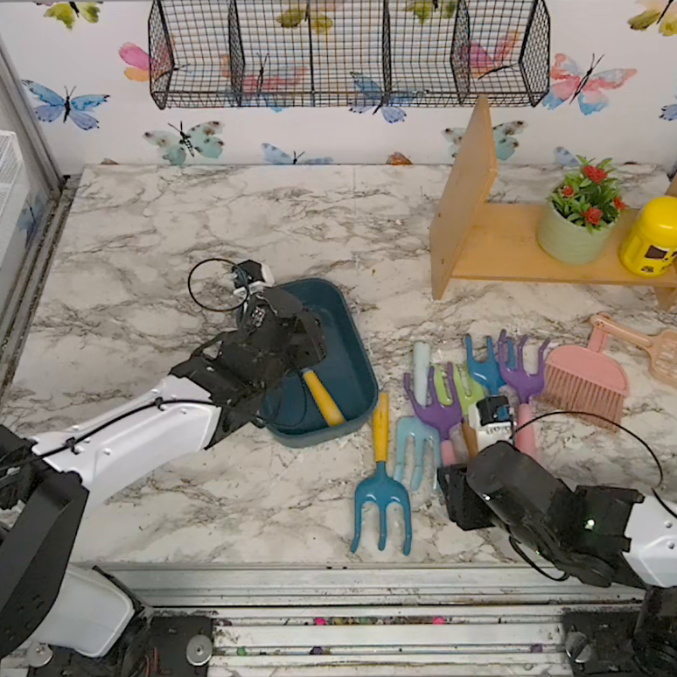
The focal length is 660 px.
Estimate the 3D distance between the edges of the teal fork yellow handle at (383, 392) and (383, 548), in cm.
19.9
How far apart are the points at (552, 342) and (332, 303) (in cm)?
34.0
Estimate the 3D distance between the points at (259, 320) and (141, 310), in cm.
45.4
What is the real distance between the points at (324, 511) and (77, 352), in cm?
44.4
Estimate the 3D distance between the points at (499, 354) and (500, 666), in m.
0.396
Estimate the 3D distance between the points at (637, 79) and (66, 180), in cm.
104.6
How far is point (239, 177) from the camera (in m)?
1.233
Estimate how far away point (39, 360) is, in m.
0.998
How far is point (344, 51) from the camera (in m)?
1.017
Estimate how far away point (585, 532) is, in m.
0.617
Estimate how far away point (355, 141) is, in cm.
120.2
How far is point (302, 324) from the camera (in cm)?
69.9
